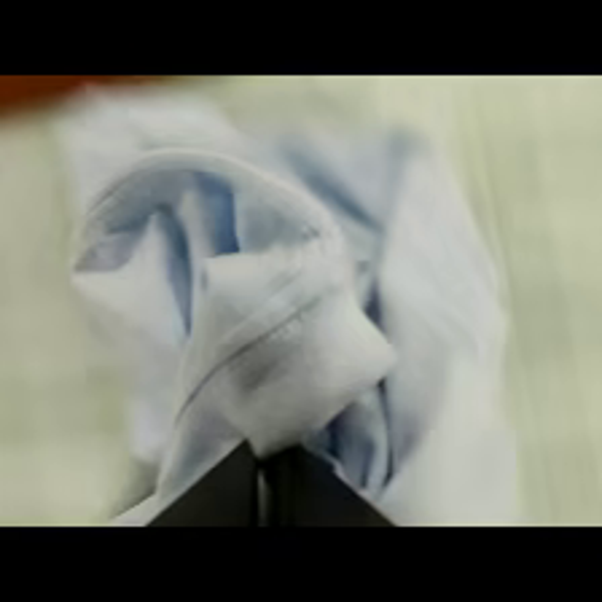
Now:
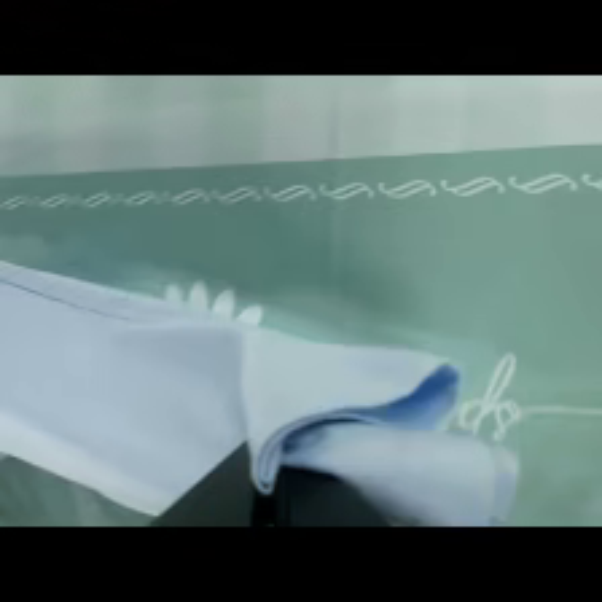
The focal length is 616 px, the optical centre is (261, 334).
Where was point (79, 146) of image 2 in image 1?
out of view
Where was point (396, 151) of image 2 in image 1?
out of view
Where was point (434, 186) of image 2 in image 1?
out of view
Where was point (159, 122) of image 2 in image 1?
out of view
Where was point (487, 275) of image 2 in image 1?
out of view
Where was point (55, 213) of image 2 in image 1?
out of view
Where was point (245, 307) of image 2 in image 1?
out of view
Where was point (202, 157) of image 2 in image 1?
out of view
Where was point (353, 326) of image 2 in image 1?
out of view
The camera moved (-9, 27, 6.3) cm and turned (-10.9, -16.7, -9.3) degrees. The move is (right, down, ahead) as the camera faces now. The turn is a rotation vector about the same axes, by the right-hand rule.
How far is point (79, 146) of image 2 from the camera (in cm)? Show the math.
Same point in image 1: out of view, so can't triangulate
Depth by eye ≈ 43.0 cm
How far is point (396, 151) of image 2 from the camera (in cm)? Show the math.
Same point in image 1: out of view, so can't triangulate
Depth by eye ≈ 35.1 cm
